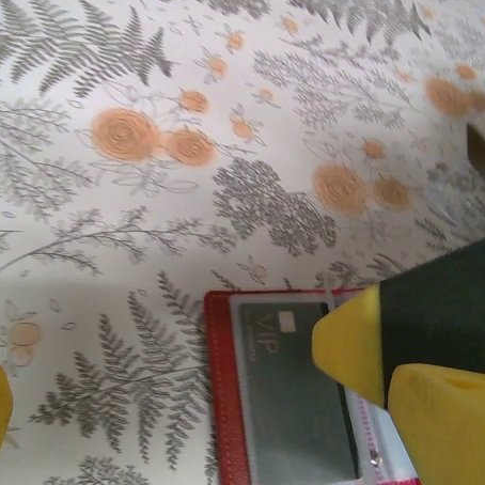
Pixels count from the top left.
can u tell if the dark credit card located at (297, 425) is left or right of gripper right
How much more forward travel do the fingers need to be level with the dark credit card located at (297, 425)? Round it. approximately 3 inches
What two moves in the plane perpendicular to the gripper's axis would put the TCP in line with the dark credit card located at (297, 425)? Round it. 2 inches to the right; 4 inches down
